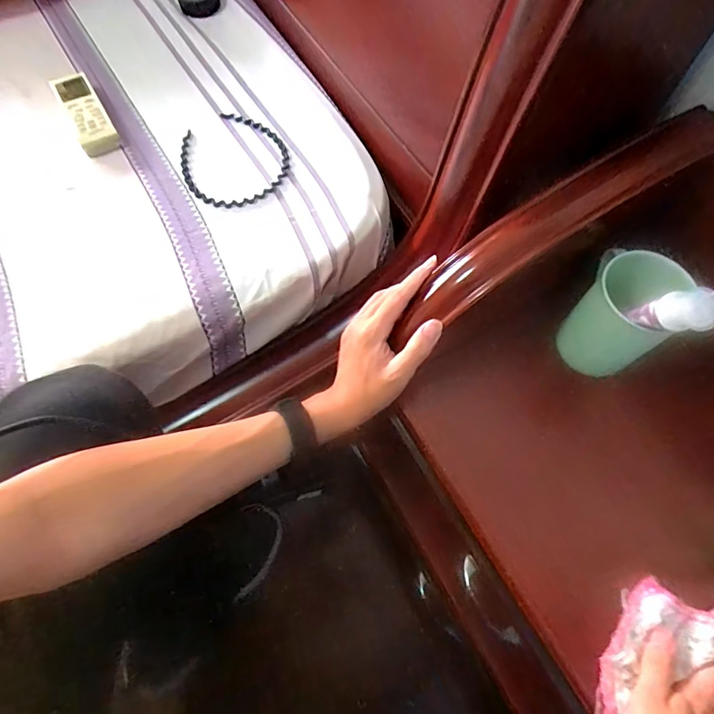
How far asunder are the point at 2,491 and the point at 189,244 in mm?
286

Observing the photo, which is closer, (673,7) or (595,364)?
(673,7)

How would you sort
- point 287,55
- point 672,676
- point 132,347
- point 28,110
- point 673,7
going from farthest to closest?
point 287,55 > point 28,110 > point 132,347 > point 672,676 > point 673,7

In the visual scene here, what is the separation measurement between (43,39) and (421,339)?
2.206ft

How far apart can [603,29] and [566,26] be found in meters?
0.03

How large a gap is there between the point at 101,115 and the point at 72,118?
0.04 meters

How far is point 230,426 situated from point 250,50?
1.804ft

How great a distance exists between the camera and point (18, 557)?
0.864 feet

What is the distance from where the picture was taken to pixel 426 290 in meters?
0.41

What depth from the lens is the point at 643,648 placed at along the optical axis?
1.189 ft

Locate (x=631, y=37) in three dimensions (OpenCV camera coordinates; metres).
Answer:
(0.191, -0.223, 0.318)

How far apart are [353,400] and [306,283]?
14.3 centimetres

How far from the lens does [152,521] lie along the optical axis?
0.32 meters

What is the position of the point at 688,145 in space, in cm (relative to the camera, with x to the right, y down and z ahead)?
(27.9, -17.8, 38.4)

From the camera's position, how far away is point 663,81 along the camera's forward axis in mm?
370

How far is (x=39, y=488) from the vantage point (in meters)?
0.28

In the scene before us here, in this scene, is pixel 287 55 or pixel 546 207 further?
pixel 287 55

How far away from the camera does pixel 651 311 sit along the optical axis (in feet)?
1.17

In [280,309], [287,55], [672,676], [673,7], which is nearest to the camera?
[673,7]

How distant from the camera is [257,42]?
2.020ft

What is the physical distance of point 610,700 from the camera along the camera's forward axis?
1.151ft

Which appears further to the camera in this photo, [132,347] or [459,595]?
[459,595]

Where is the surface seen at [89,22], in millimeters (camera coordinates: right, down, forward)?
(-404, -506, 690)
